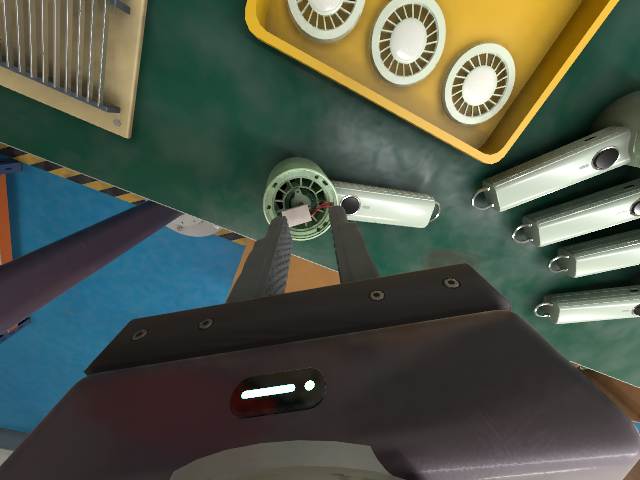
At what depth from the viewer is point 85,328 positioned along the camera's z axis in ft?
4.290

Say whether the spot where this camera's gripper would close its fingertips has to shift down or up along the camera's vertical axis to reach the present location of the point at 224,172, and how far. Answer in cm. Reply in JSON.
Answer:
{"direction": "up", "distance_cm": 5.8}

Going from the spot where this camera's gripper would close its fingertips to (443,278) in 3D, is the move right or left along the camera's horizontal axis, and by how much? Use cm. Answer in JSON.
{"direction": "right", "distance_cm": 4.3}

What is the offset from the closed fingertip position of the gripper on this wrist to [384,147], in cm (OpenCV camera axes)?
(7.2, -8.1, 5.5)

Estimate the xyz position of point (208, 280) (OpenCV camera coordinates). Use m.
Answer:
(-0.550, 0.200, 1.192)

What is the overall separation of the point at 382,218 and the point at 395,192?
0.027 meters

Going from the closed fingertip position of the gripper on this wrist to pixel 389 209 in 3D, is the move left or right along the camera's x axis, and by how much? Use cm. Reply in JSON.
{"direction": "right", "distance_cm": 7.4}

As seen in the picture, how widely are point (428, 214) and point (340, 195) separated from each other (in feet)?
0.306

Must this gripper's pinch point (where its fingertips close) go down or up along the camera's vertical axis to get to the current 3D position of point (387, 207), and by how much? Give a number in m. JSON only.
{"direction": "up", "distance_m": 0.020}

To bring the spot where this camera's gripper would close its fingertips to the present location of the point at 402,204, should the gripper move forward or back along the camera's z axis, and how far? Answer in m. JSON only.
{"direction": "forward", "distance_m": 0.047}

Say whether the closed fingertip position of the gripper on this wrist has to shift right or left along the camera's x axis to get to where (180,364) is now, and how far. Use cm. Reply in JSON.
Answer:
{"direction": "left", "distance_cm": 2.6}

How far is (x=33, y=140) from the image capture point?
0.758ft

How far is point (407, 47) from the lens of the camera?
197 mm

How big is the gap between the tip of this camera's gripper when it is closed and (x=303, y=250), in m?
0.105

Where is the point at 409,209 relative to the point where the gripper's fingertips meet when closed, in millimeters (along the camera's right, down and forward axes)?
(95, -19, 50)

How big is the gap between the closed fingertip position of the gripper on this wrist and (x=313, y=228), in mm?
27

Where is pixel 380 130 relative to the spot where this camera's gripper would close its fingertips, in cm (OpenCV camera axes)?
(6.6, -9.5, 4.8)

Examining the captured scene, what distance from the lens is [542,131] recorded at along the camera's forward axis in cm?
23.7

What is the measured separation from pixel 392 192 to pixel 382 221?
0.029 meters

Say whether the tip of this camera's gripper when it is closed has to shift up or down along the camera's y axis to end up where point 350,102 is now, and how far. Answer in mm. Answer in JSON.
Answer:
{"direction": "up", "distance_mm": 116}
